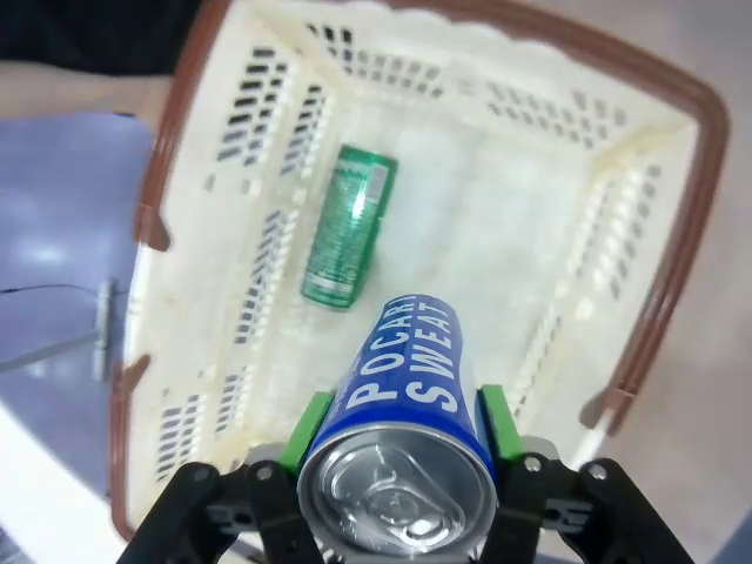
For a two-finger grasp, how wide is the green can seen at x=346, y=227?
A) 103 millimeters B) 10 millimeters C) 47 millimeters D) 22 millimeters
C)
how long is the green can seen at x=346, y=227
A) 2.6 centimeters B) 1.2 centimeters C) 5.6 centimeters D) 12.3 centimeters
D)
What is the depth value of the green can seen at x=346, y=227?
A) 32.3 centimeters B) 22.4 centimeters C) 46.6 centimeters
A)
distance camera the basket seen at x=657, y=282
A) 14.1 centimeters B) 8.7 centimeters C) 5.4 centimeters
A)
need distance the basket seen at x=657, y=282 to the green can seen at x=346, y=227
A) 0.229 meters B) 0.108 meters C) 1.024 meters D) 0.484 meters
A)
